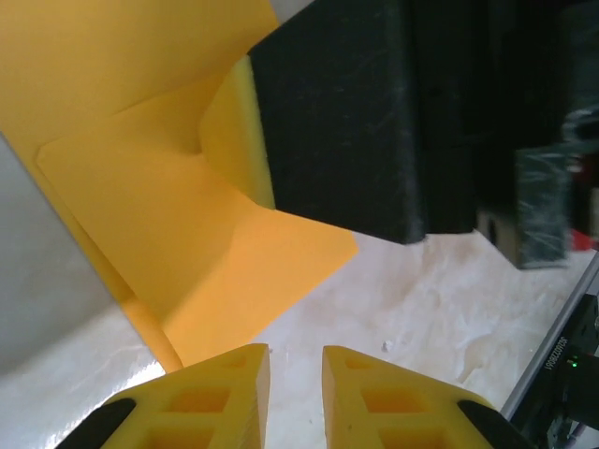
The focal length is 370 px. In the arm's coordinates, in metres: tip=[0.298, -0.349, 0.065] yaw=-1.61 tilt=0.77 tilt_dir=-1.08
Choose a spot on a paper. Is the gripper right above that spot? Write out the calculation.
Paper: pixel (215, 253)
Going straight down, the gripper lands at: (210, 314)
Offset right in the picture ≈ 0.002 m
Offset up in the picture ≈ 0.021 m
Picture right, in the arm's axes = (cos(yaw), sin(yaw)) = (cos(-1.61), sin(-1.61)) = (-0.039, -0.999)
Picture up, in the arm's axes = (-sin(yaw), cos(yaw)) = (0.999, -0.039)
Move = offset right * picture right + offset up * picture up = 0.002 * (-0.039, -0.999) + 0.021 * (0.999, -0.039) = (0.021, -0.003) m
Target = tip + move = (0.298, -0.349) + (0.021, -0.003) = (0.319, -0.352) m
Length of the move = sqrt(0.021^2 + (-0.003)^2) = 0.021 m
Lined up (within 0.02 m)? 0.021 >= 0.02, so no
